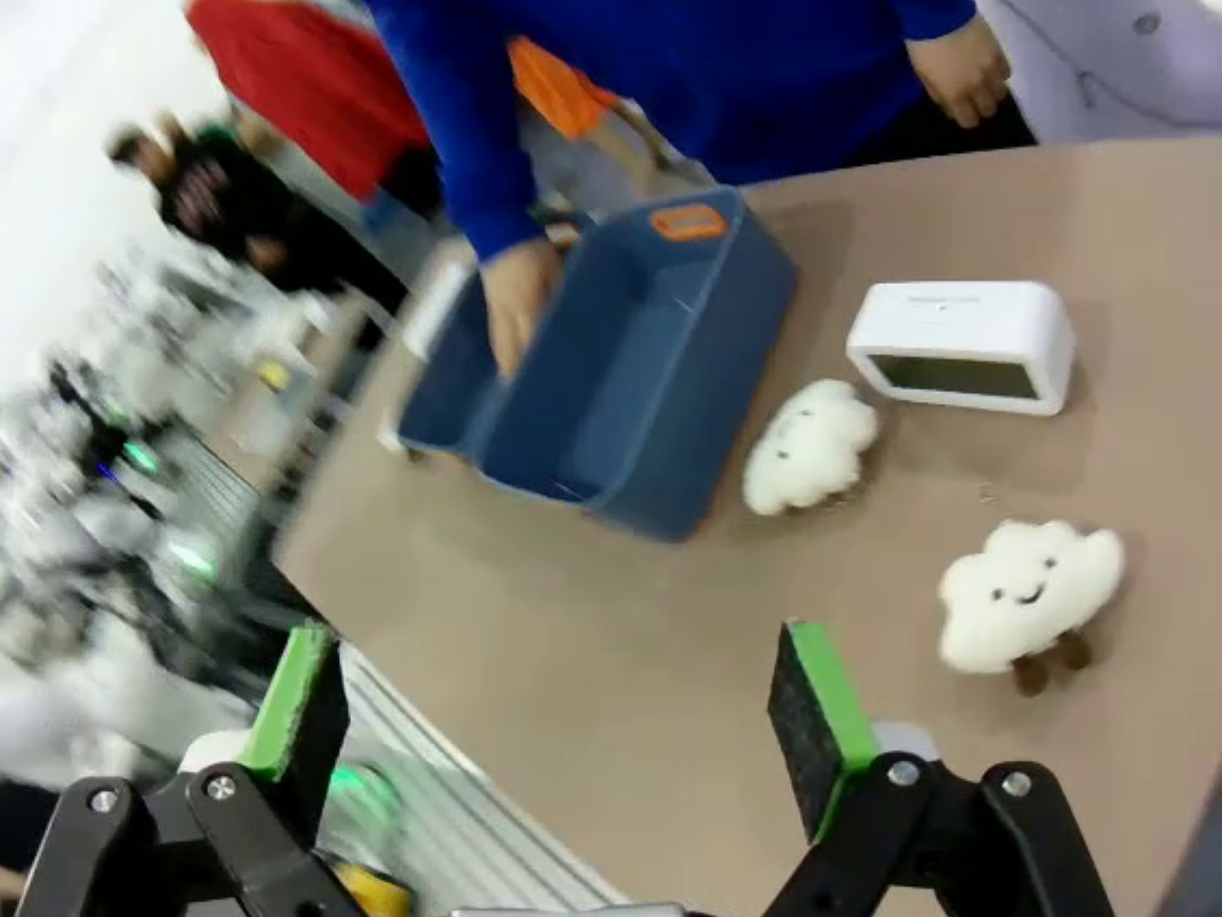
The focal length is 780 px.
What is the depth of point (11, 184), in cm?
382.3
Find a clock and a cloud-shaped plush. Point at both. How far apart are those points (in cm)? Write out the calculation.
Clock: pixel (965, 344), depth ~ 38.3 cm
Cloud-shaped plush: pixel (805, 457), depth ~ 47.8 cm
Offset in the image plane ~ 9.0 cm
Depth offset = 47.8 - 38.3 = 9.5 cm
Straight-line distance = sqrt(offset in the image plane**2 + depth offset**2) = sqrt(9.0**2 + 9.5**2) = 13.1 cm
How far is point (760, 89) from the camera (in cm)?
65.7
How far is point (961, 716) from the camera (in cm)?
35.6
